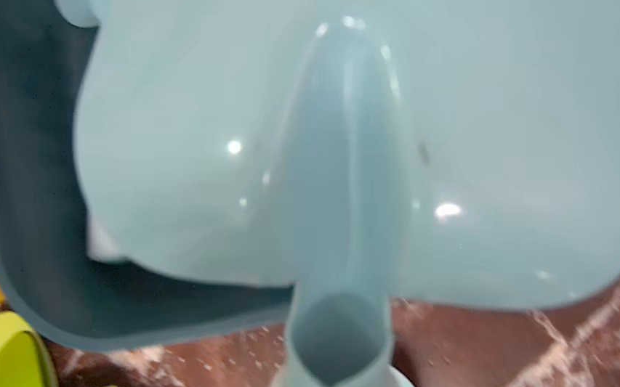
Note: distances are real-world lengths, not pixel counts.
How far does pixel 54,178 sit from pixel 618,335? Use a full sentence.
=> The estimated distance from pixel 54,178 to pixel 618,335 is 29 centimeters.
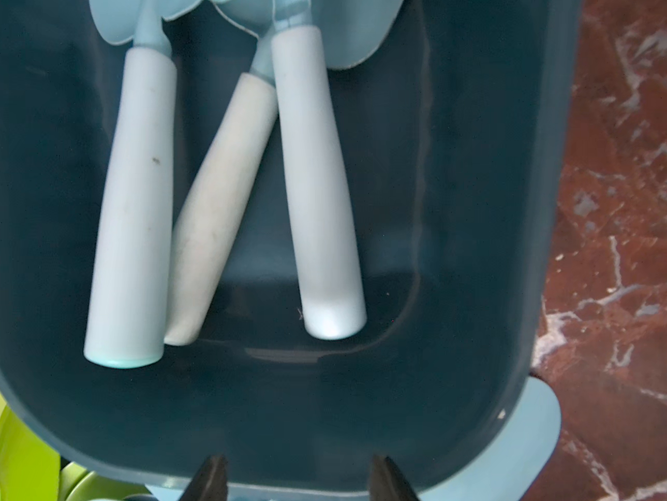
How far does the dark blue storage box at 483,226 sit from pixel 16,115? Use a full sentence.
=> The estimated distance from the dark blue storage box at 483,226 to pixel 16,115 is 16 centimeters.
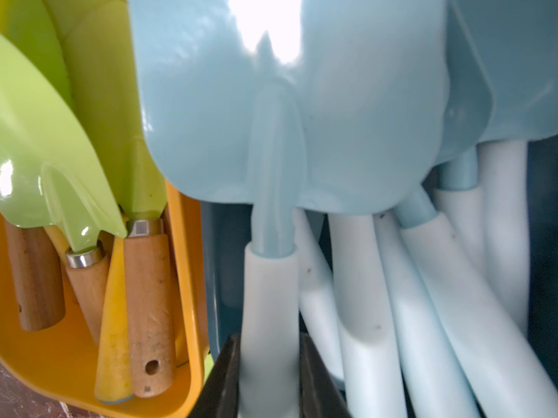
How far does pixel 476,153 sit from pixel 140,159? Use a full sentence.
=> The estimated distance from pixel 476,153 to pixel 140,159 is 16 centimeters.
